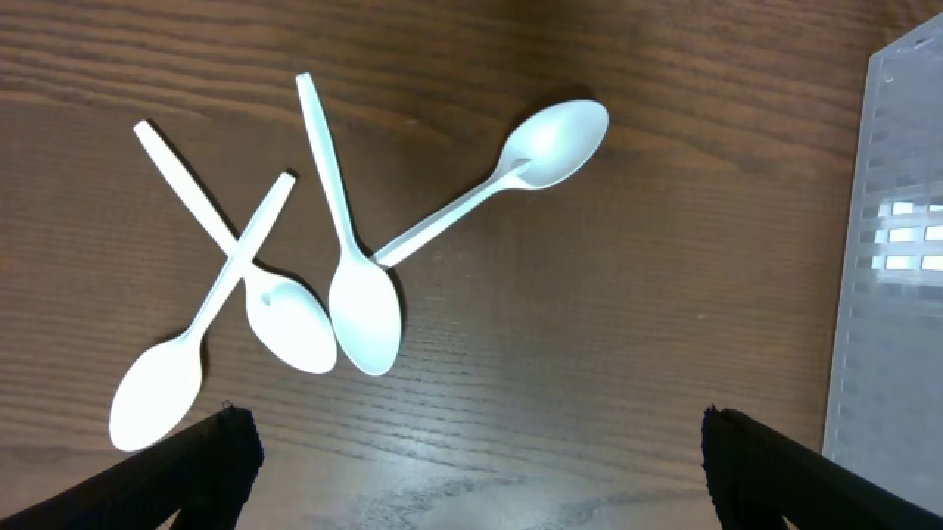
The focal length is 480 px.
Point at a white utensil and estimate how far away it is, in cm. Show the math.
Position in the image: (361, 296)
Opposite edges: (309, 75), (380, 374)
Span in the image = sqrt((380 - 309)^2 + (374 - 75)^2) = 307 px
Physical span: about 16.8 cm
Distance = focal length * physical span / span in the image = 480 * 16.8 / 307 = 26.3 cm
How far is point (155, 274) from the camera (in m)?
0.26
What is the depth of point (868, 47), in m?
0.27
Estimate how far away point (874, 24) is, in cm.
26.6
